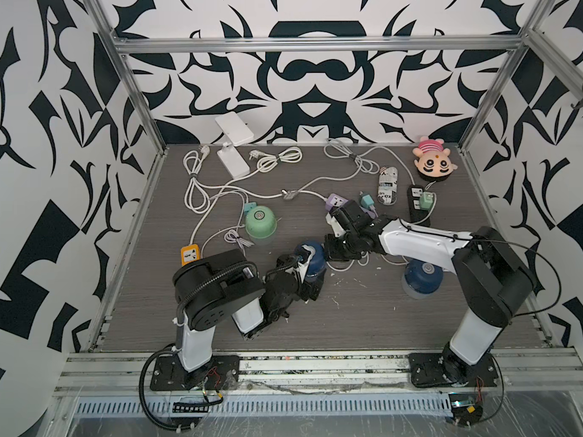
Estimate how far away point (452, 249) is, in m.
0.516
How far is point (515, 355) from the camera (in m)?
0.793
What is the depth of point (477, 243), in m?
0.524
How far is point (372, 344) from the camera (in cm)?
80.0
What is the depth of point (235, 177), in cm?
111.3
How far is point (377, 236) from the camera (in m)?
0.654
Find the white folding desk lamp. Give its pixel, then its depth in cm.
(236, 133), 91.0 cm
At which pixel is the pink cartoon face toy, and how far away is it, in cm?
(433, 162), 106.5 cm
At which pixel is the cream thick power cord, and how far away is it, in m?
(289, 194), 1.049 m
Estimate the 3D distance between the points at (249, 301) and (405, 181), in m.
0.776
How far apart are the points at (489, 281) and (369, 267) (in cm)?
46.5
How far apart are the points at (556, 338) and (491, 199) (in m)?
0.443
